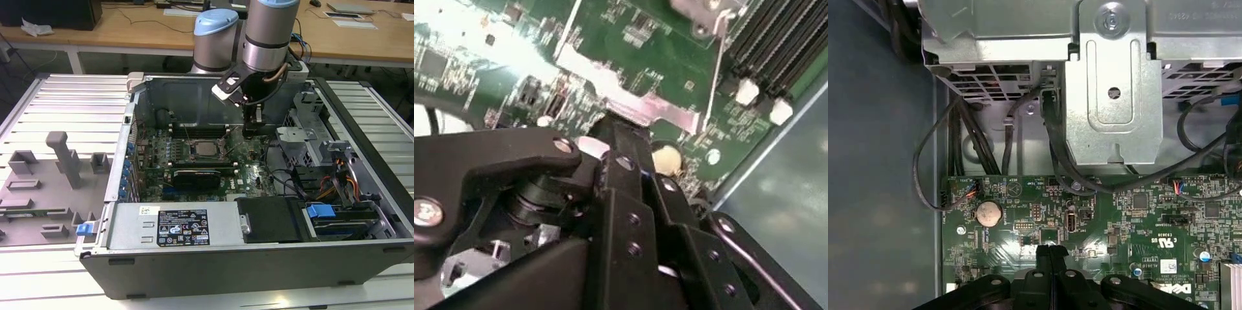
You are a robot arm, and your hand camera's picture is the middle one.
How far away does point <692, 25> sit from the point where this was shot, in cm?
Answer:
Somewhere near 18.6 cm.
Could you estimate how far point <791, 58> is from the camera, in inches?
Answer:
The camera is 7.7 in from point <791, 58>.
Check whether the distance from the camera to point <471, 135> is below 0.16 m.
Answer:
Yes
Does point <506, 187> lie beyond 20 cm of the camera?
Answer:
No
